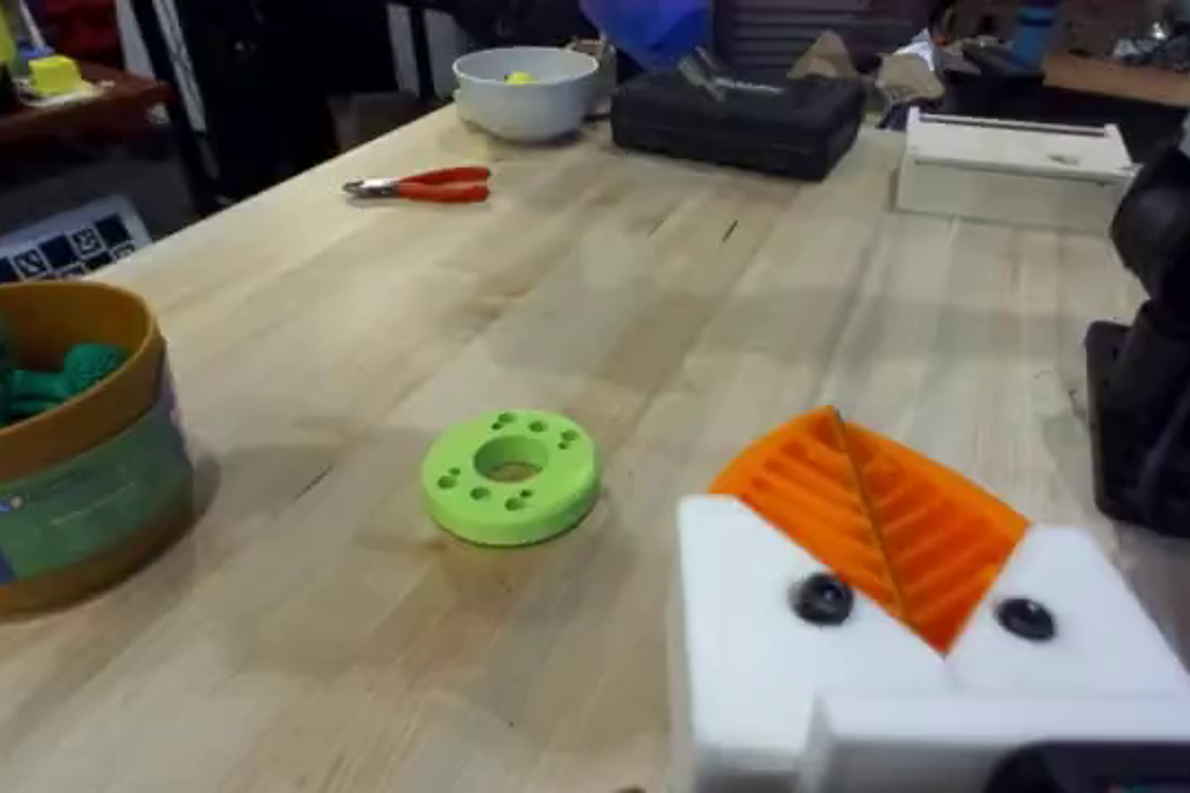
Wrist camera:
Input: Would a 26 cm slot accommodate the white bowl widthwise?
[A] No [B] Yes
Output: B
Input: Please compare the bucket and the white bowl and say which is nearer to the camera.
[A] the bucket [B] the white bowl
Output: A
